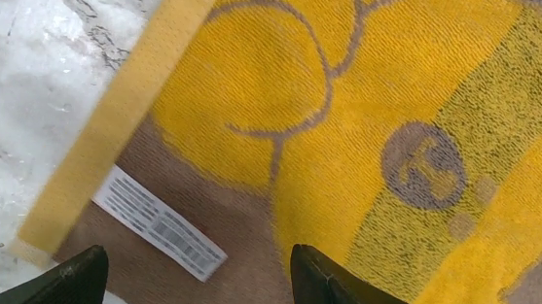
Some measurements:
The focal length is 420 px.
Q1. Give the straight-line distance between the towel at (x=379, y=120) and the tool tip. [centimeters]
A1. About 9.3 centimetres

